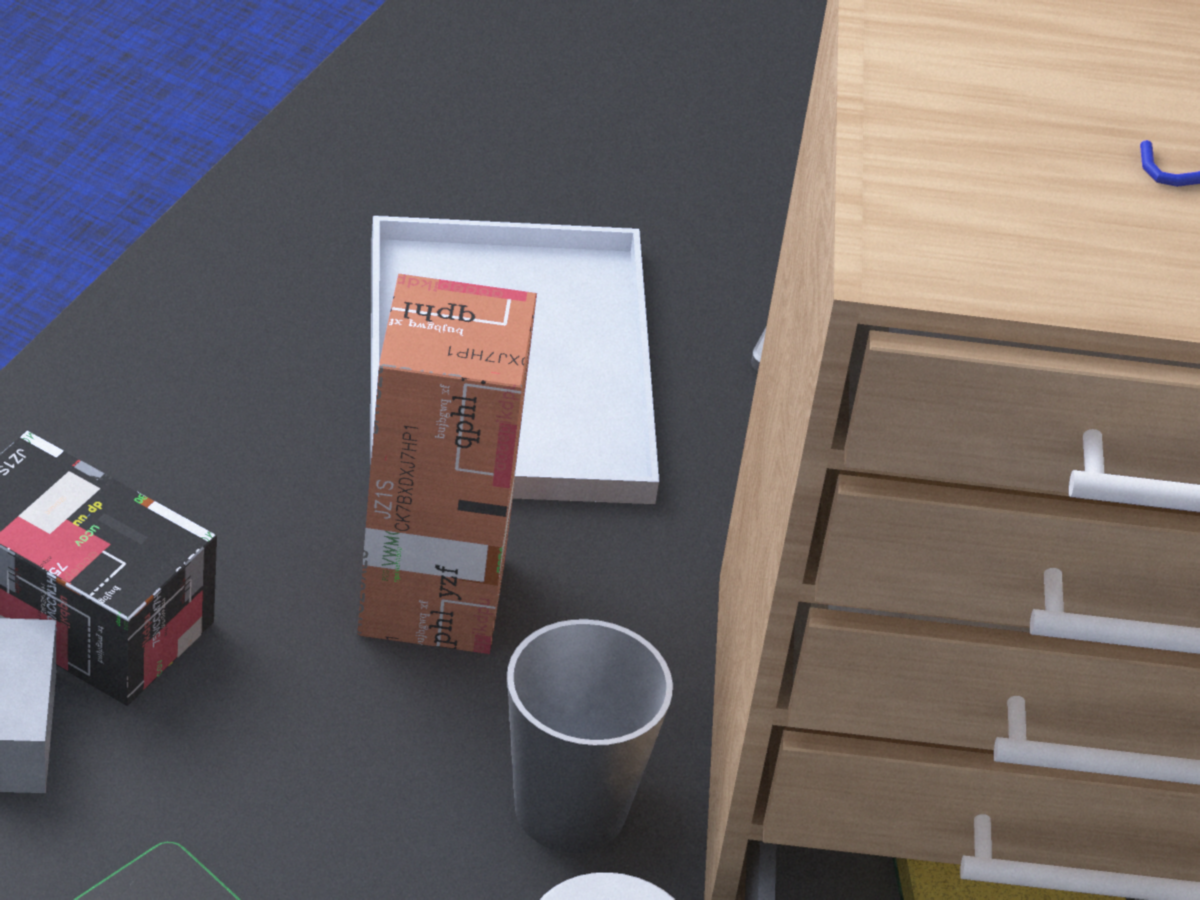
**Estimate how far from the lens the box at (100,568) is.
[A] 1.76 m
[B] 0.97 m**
A

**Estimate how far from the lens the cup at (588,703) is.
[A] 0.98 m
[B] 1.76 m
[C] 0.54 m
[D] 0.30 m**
B

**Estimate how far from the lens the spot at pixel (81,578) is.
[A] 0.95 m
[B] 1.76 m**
B

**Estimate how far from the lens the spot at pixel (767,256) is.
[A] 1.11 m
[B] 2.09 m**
B

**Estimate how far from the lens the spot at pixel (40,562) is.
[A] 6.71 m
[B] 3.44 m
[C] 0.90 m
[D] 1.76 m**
D

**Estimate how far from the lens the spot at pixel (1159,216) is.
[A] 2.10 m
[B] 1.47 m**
B

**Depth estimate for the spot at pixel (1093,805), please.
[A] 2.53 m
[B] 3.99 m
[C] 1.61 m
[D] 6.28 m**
C

